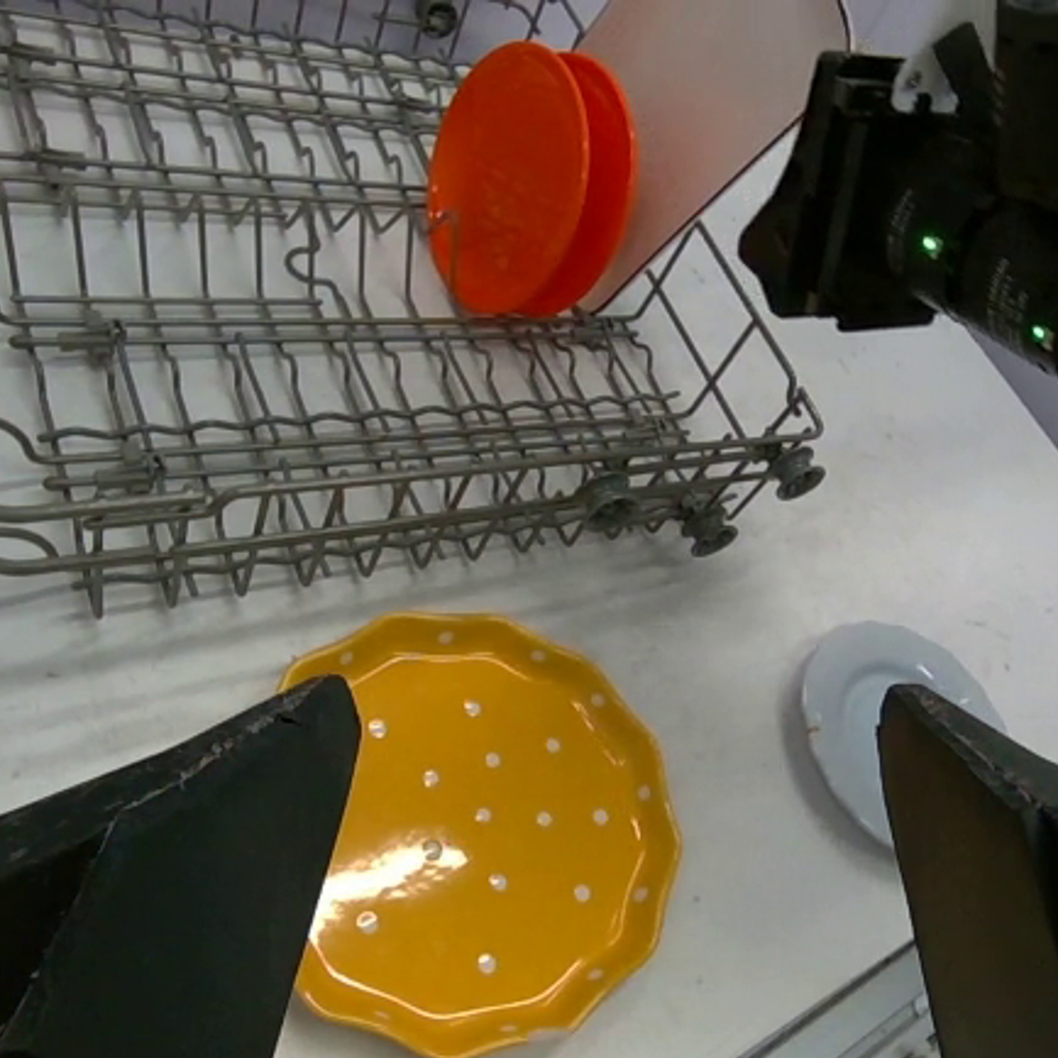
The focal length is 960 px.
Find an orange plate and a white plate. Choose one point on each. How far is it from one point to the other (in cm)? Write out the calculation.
Orange plate: at (509, 844), depth ≈ 42.4 cm
White plate: at (856, 660), depth ≈ 56.6 cm
Difference in the image plane ≈ 19.8 cm
Depth difference = 56.6 - 42.4 = 14.2 cm
Straight-line distance = √(difference in the image plane² + depth difference²) = √(19.8² + 14.2²) = 24.4 cm
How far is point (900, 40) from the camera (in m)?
0.90
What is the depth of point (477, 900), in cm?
40.6
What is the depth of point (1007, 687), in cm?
63.5
